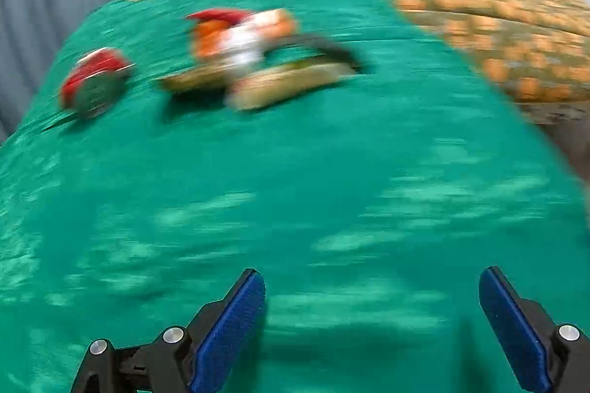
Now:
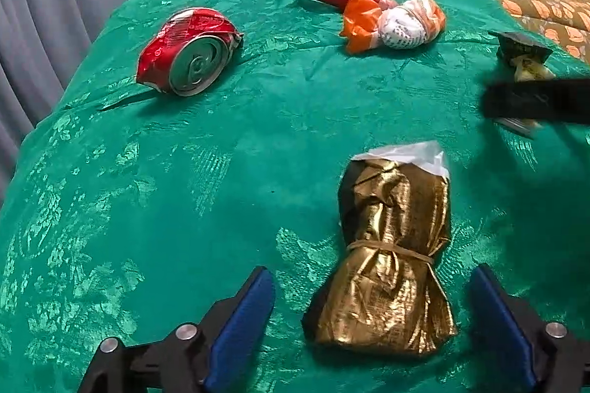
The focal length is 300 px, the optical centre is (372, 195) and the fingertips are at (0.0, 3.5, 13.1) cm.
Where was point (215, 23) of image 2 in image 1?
[110, 60]
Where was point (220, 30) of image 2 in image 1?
[113, 65]
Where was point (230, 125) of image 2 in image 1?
[104, 139]
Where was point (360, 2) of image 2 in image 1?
[211, 27]
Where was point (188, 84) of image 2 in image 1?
[89, 110]
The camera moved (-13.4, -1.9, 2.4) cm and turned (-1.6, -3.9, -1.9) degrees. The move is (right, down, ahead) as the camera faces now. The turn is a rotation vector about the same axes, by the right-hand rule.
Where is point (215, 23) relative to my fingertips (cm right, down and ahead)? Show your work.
In image 1: (110, 60)
Lens distortion: too large to triangulate
Depth: about 18.9 cm
Right of the camera: about -12.8 cm
Down from the camera: about -13.9 cm
From the fingertips = (right, down, depth) - fingertips = (-12.8, -13.9, 18.9) - (0.0, 3.5, 13.1) = (-12.8, -17.4, 5.8) cm
Would closing now pinch that exact spot? no
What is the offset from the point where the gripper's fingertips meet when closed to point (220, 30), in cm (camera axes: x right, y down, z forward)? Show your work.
In image 1: (113, 65)
Lens distortion: too large to triangulate
Depth: about 19.1 cm
Right of the camera: about -12.2 cm
Down from the camera: about -13.2 cm
From the fingertips = (right, down, depth) - fingertips = (-12.2, -13.2, 19.1) - (0.0, 3.5, 13.1) = (-12.2, -16.7, 6.0) cm
Would closing now pinch that exact spot? no
